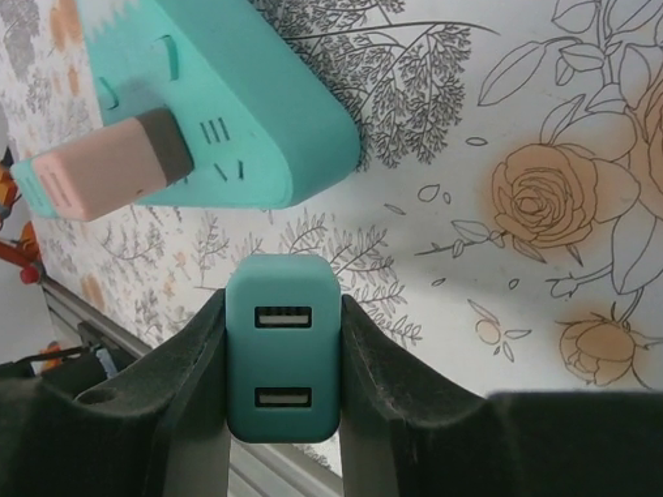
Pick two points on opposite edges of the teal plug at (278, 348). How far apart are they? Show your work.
Physical size ≈ 2.5 cm
Opposite edges: (227, 348), (338, 348)
Apparent size = 338 − 227 = 111 px
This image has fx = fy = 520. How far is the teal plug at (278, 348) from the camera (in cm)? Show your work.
Distance = focal length × physical size / apparent size = 520 × 2.5 / 111 = 11.7 cm
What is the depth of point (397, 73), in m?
0.148
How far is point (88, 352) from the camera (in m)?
0.514
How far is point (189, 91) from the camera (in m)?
0.169
